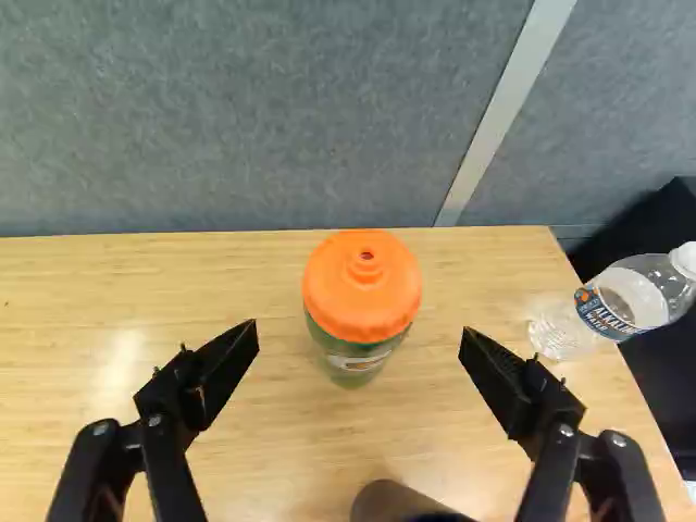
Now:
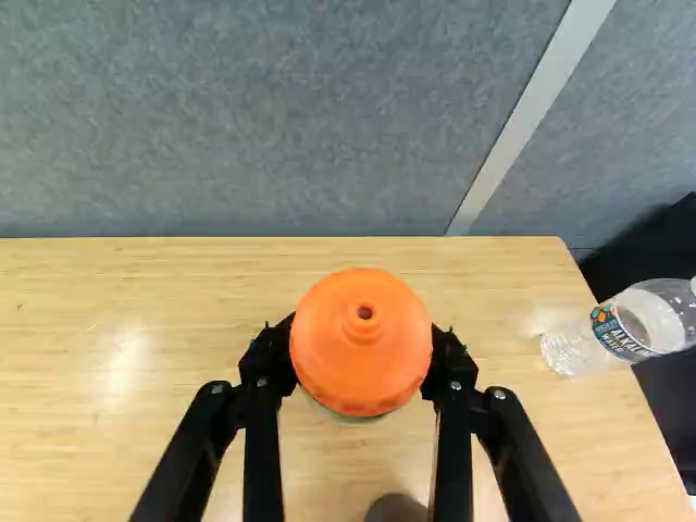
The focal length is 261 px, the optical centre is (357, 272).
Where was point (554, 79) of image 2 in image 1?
[530, 64]
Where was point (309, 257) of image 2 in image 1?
[297, 249]
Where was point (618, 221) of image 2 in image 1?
[604, 209]
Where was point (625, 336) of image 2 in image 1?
[608, 313]
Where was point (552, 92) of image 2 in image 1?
[530, 78]
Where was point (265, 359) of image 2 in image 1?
moved
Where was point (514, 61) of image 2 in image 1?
[490, 46]
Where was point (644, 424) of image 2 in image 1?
[635, 406]
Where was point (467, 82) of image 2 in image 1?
[445, 68]
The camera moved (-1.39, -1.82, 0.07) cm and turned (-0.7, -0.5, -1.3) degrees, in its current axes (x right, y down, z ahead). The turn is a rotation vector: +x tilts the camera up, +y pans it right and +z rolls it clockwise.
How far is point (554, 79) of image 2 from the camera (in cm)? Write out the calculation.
Same point in image 1: (530, 64)
Lens distortion: small
Corrected for the turn = (530, 64) rotated by (0.7, 0.5, 1.3) degrees = (540, 62)
Shift in y = 62 - 79 = -17 px
Pixels from centre = 62 - 272 = -210 px
Depth = (focal length · move down - pixels from centre · move ahead) / shift = (261 · (-1.82) - (-210) · 0.07) / (-17) = (-475.02 - (-14.7)) / (-17) = -460.32 / (-17) = 27.1 cm
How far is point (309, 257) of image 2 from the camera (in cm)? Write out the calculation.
Same point in image 1: (297, 249)
Lens distortion: small
Corrected for the turn = (297, 249) rotated by (0.7, 0.5, 1.3) degrees = (300, 245)
Shift in y = 245 - 257 = -12 px
Pixels from centre = 245 - 272 = -27 px
Depth = (focal length · move down - pixels from centre · move ahead) / shift = (261 · (-1.82) - (-27) · 0.07) / (-12) = (-475.02 - (-1.89)) / (-12) = -473.13 / (-12) = 39.4 cm
